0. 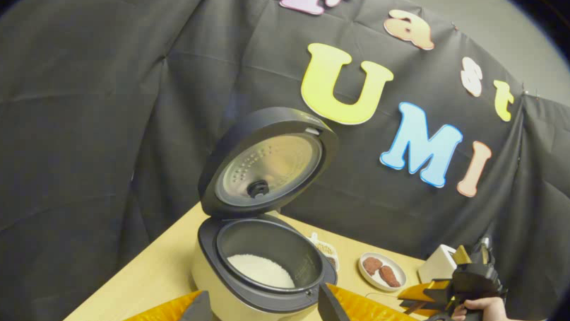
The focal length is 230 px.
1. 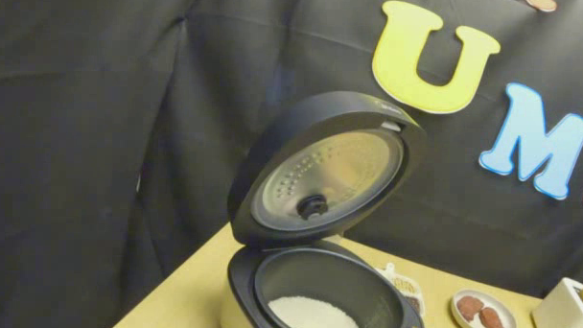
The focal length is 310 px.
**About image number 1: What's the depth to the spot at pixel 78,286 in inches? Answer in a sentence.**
It's 25.6 inches away.

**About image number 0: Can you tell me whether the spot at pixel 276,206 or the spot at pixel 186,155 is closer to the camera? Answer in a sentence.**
It's the spot at pixel 276,206.

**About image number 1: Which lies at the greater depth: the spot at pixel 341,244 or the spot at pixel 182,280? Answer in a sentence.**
The farther one is the spot at pixel 341,244.

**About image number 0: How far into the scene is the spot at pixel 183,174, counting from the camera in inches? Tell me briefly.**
Somewhere near 34.1 inches.

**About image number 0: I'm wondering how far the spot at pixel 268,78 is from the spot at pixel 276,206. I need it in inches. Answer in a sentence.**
It's about 23.1 inches.

